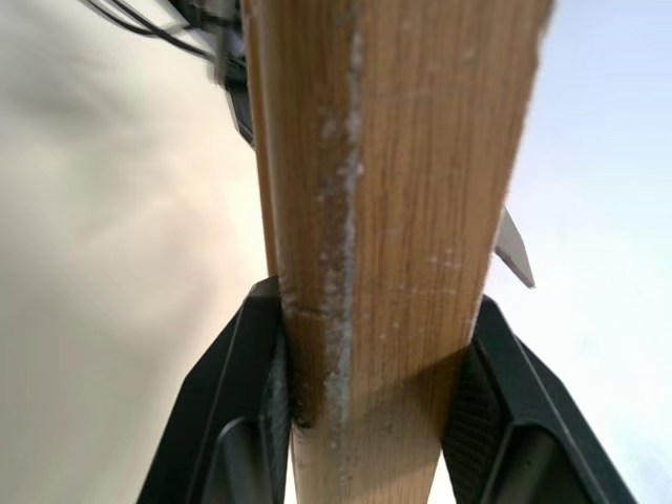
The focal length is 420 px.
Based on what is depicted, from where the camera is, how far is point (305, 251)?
5.8 centimetres

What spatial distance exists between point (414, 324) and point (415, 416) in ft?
0.07

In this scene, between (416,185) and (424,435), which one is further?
(424,435)

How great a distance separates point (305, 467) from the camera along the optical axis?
81 millimetres

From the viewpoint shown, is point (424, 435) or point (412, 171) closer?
point (412, 171)

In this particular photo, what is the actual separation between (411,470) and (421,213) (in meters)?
0.06

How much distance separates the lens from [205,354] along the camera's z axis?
64 millimetres

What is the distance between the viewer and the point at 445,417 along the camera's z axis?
7.4 cm

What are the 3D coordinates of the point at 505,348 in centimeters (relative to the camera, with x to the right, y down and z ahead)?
(2.8, 1.5, 6.5)

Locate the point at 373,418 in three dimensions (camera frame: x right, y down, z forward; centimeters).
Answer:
(0.7, 2.8, 6.9)

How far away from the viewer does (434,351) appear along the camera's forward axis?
64 millimetres

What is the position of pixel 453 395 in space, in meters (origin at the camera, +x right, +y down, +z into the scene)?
(0.021, 0.025, 0.071)

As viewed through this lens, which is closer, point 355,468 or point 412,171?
point 412,171

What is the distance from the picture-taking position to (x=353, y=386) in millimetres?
65

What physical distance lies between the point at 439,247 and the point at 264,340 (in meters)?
0.03

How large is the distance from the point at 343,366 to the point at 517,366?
26 millimetres

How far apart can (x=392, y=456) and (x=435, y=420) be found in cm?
1.1

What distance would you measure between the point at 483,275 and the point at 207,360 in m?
0.04

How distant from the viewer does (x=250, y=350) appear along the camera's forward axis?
0.06 m

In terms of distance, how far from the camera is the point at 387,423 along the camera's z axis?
0.07 meters

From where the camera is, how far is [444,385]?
2.71 inches
